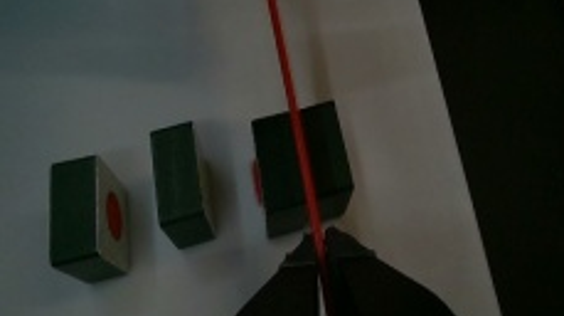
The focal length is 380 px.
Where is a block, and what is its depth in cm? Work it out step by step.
Pixel: (89, 203)
Edge pixels: (50, 218), (126, 218)
Size in the image = 126 - 50 = 76 px
Actual size: about 3.3 cm
Depth = focal length * actual size / size in the image = 380 * 3.3 / 76 = 16.5 cm
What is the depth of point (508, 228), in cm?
20.7
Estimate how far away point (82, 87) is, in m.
0.22
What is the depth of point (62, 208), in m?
0.16
